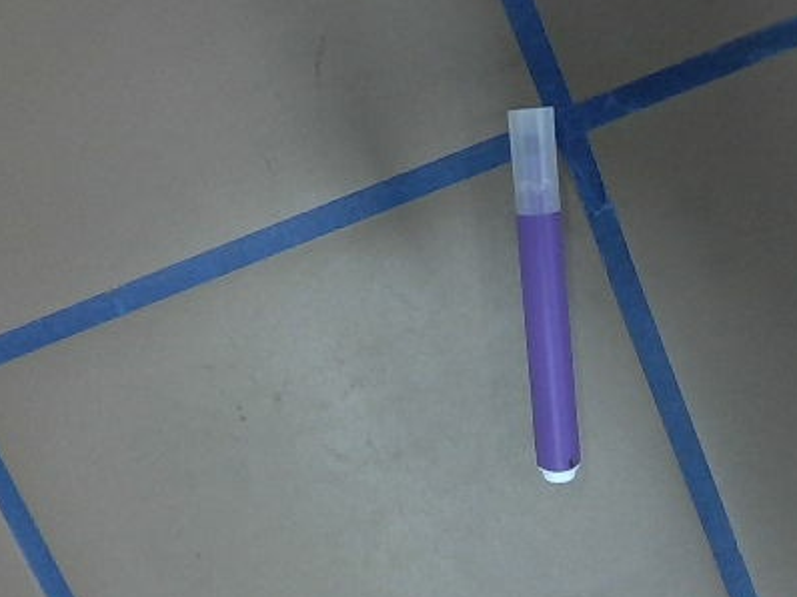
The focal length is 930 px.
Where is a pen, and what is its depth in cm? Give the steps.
Position in the image: (541, 253)
Edges: (530, 108), (559, 482)
Span in pixels = √((559 - 530)² + (482 - 108)²) = 375 px
Actual span ≈ 13.1 cm
Distance = focal length · actual span / span in pixels = 930 · 13.1 / 375 = 32.5 cm
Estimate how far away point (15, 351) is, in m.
0.336
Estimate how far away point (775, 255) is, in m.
0.328
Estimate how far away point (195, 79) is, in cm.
31.6
